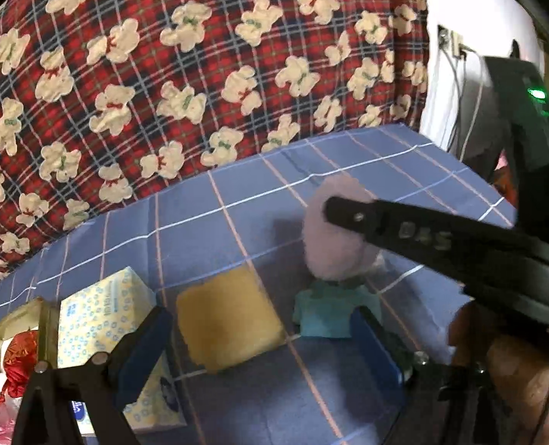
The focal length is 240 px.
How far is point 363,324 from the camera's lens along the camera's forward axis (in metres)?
0.091

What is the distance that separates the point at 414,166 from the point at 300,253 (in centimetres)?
25.9

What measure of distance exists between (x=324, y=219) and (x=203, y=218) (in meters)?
0.170

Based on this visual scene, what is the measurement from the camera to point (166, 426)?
0.309 feet

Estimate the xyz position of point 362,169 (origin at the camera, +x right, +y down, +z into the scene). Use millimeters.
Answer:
(130, -80, 326)

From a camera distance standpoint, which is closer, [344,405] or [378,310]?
[344,405]

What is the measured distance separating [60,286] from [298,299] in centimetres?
31.6

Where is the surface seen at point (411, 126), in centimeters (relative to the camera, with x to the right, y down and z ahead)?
(32.6, -23.5, 45.8)

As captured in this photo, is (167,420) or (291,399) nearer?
(167,420)

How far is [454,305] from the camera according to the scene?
163 mm

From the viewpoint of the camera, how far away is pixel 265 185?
1.033ft

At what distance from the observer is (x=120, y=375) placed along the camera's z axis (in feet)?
0.173

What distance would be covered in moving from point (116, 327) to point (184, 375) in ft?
0.214

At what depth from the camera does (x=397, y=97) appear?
0.419m

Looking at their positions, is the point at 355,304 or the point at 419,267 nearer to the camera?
the point at 355,304

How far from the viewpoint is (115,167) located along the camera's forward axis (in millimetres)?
282

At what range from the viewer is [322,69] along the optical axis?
326 millimetres

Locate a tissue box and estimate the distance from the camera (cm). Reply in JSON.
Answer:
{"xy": [106, 312], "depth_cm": 13.0}
